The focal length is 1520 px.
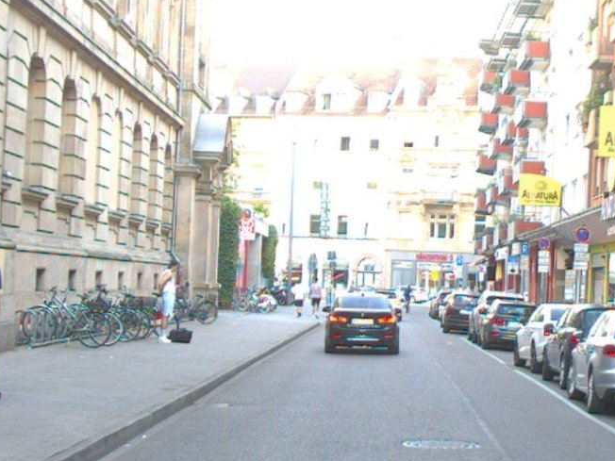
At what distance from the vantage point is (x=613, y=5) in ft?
161

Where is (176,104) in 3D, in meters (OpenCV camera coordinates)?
(-4.62, -4.28, 54.85)

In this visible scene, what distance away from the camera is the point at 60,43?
35008mm

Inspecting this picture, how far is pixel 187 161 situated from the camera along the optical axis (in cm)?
5502

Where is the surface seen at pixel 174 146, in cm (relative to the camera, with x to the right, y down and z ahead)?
(-467, -283, 5473)

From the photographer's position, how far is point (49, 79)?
3410 cm

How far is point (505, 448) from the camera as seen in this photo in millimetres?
15004

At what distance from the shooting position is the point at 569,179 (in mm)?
65967

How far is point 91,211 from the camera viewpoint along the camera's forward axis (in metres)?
38.8

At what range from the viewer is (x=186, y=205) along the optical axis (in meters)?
54.9

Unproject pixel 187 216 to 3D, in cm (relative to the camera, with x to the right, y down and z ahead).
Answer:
(-428, -48, 5492)

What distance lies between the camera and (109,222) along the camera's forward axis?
42.0m
